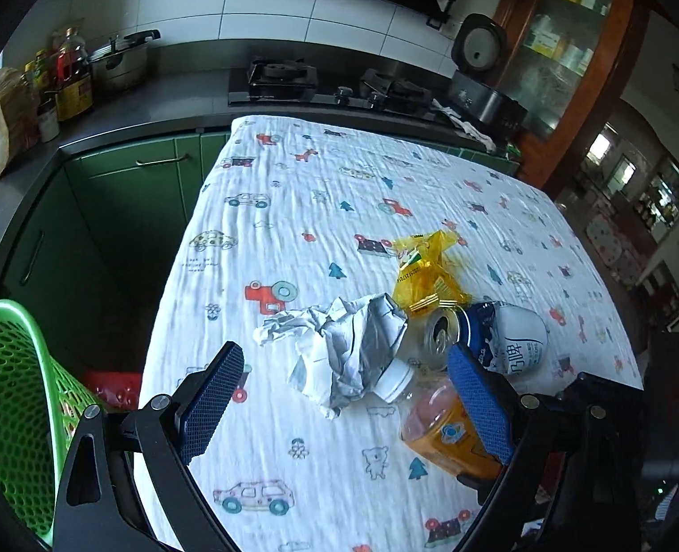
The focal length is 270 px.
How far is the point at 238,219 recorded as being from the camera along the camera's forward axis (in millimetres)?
275

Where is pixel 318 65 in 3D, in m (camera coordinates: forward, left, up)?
(0.842, 0.088, 0.820)

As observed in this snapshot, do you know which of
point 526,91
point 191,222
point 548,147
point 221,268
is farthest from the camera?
point 526,91

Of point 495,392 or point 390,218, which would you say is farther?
point 390,218

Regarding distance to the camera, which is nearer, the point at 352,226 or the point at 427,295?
the point at 427,295

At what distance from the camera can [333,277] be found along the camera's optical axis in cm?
25.8

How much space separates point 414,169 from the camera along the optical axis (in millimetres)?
438

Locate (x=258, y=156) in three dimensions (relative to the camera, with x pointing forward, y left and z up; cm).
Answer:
(35.8, 11.9, 17.1)

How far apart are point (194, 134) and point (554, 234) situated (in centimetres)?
82.0

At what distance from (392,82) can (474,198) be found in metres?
0.59

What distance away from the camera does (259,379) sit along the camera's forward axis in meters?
0.19

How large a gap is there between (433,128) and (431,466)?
81.6 centimetres

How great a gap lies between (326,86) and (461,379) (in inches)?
34.99

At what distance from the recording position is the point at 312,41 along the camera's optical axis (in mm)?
760

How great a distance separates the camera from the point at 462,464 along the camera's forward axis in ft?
0.44

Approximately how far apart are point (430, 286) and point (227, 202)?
0.23 metres

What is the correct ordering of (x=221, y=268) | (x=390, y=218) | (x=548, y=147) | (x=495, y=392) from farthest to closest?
(x=548, y=147), (x=390, y=218), (x=221, y=268), (x=495, y=392)

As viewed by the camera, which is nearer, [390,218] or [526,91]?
[390,218]

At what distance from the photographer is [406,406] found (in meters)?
0.20

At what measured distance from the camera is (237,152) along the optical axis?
352mm

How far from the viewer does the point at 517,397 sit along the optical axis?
0.229 feet

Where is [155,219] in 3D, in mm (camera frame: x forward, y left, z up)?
(609, 499, 149)

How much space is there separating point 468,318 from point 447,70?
1373 millimetres
